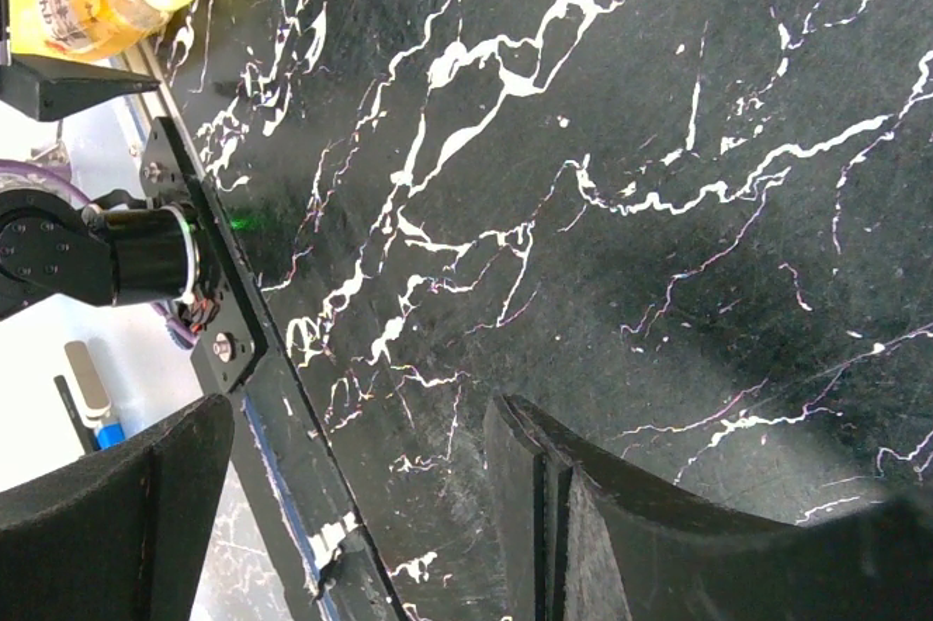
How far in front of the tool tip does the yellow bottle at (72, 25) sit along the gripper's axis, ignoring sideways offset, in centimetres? That'd be 32.3 cm.
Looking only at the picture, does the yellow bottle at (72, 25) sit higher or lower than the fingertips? In the picture, the yellow bottle at (72, 25) appears higher than the fingertips.
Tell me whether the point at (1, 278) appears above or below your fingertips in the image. The point at (1, 278) appears above the fingertips in the image.
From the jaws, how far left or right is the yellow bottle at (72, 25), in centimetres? I'd say 19.1 cm to the left.
